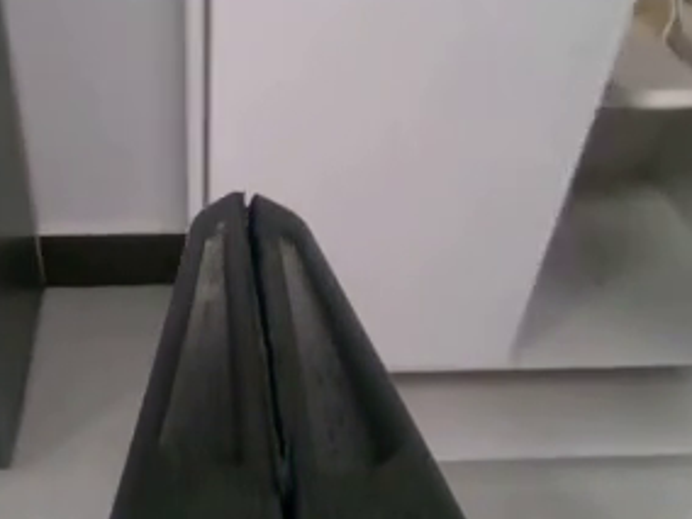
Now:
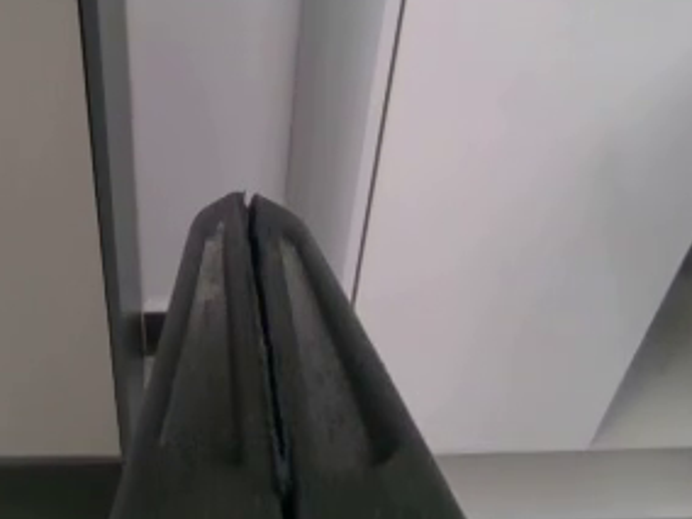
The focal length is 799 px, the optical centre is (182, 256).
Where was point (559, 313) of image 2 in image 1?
[453, 186]
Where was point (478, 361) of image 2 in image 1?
[365, 251]
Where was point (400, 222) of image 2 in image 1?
[248, 61]
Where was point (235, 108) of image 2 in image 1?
out of view
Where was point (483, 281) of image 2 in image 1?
[358, 142]
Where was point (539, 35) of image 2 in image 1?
out of view
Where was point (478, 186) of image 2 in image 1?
[336, 10]
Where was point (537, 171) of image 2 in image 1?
out of view
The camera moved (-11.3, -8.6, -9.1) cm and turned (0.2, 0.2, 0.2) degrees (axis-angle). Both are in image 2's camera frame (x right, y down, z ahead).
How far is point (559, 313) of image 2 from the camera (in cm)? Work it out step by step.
In image 1: (453, 186)
Lens distortion: small
With the camera's turn undone = (453, 186) rotated by (-0.2, -0.2, -0.2) degrees = (450, 188)
Shift in y = 188 − 313 = -125 px
Pixels from centre = 188 − 256 = -68 px
Depth = (focal length × move down − pixels from centre × move ahead) ÷ shift = (799 × (-8.6) − (-68) × (-9.1)) ÷ (-125) = (-6871.4 − 618.8) ÷ (-125) = -7490.2 ÷ (-125) = 59.9 cm
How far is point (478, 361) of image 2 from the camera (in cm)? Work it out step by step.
In image 1: (365, 251)
Lens distortion: small
With the camera's turn undone = (365, 251) rotated by (-0.2, -0.2, -0.2) degrees = (362, 253)
Shift in x = 362 − 478 = -116 px
Pixels from centre = 362 − 182 = 180 px
Depth = (focal length × move right − pixels from centre × move ahead) ÷ shift = (799 × (-11.3) − 180 × (-9.1)) ÷ (-116) = (-9028.7 − (-1638)) ÷ (-116) = -7390.7 ÷ (-116) = 63.7 cm
